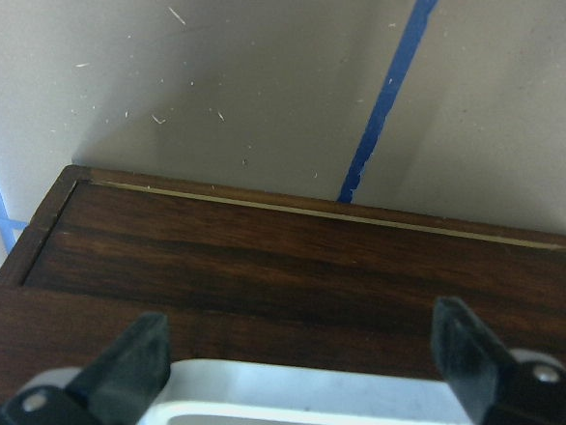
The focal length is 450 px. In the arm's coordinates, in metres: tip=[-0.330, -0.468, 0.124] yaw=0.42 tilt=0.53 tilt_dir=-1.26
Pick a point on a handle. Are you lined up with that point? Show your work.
Handle: pixel (305, 396)
Spot straight below the gripper: (301, 107)
Offset right in the image ≈ 0.004 m
Offset up in the image ≈ -0.008 m
Image right, in the arm's axes = (cos(yaw), sin(yaw)) = (cos(0.42), sin(0.42)) = (0.913, 0.408)
Image up, in the arm's axes = (-sin(yaw), cos(yaw)) = (-0.408, 0.913)
Move = offset right × image right + offset up × image up = 0.004 × (0.913, 0.408) + (-0.008) × (-0.408, 0.913) = (0.007, -0.006) m
Target = tip + move = (-0.330, -0.468) + (0.007, -0.006) = (-0.323, -0.474) m
Length of the move = √(0.007² + (-0.006)²) = 0.009 m
Lined up (within 0.02 m)? 0.009 < 0.02, so yes
